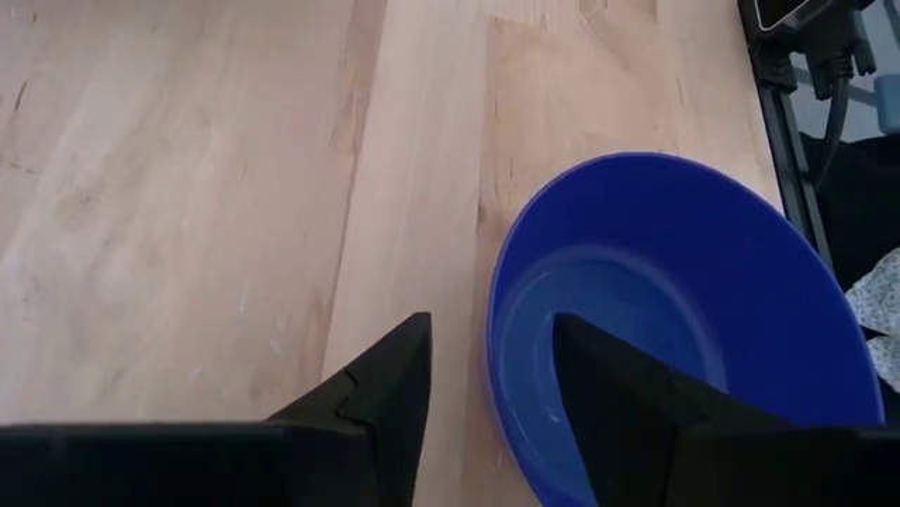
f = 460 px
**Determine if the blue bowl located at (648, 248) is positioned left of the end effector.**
No.

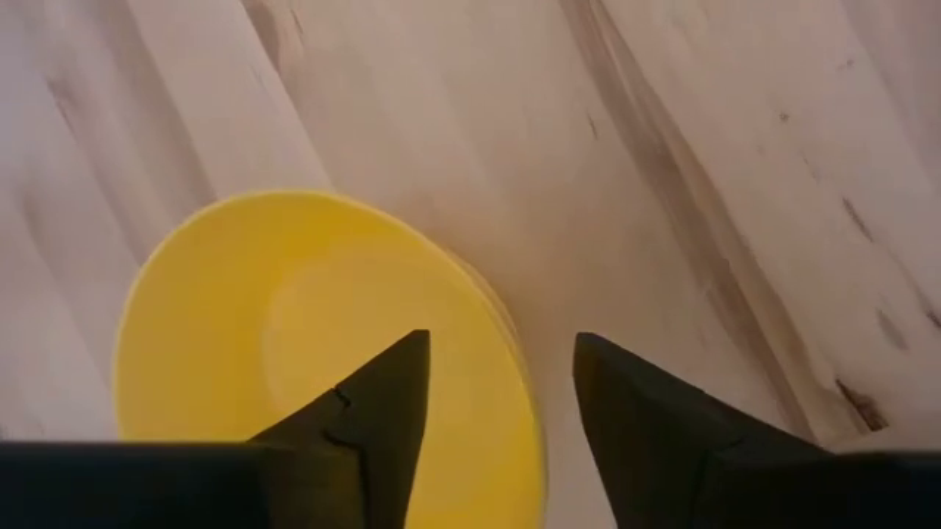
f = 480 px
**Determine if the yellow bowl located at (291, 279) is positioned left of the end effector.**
Yes.

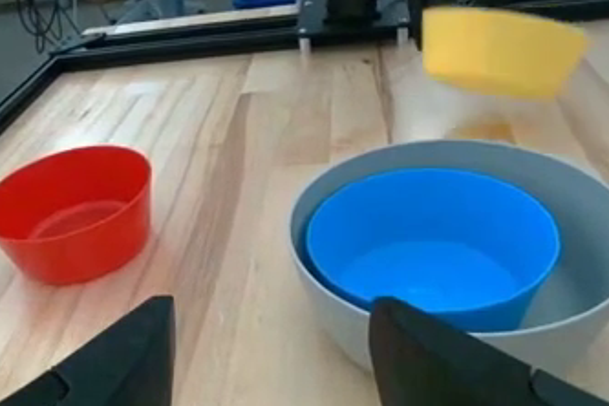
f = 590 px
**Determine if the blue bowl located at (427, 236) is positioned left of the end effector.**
No.

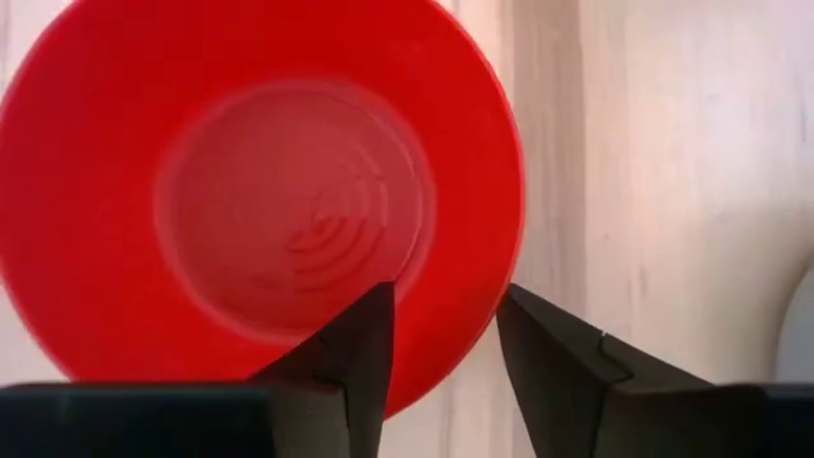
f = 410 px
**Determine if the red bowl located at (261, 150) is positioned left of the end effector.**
Yes.

